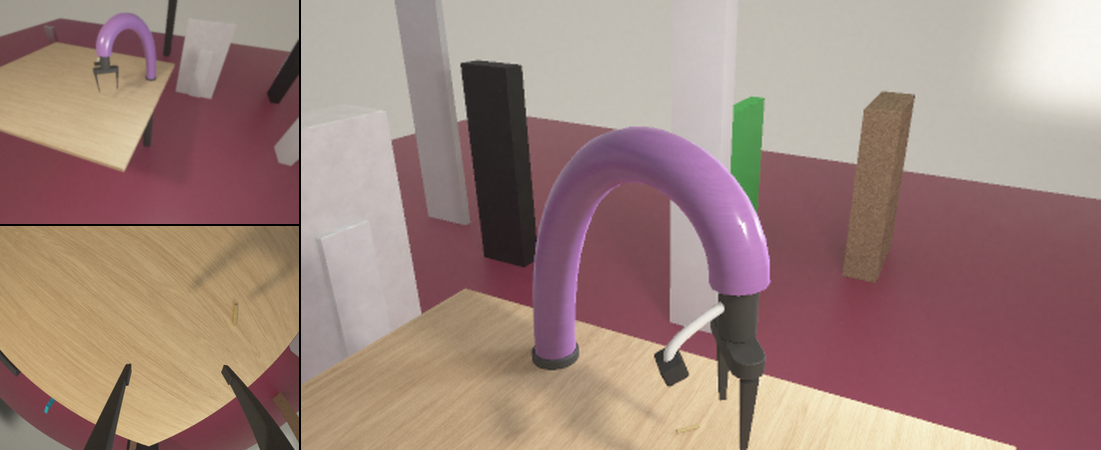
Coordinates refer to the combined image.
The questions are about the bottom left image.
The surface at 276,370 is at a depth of 130 centimetres.
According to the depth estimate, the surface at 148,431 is 39 centimetres from the camera.
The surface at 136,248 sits 19 centimetres from the camera.
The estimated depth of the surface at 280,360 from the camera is 124 centimetres.
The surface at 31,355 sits 29 centimetres from the camera.
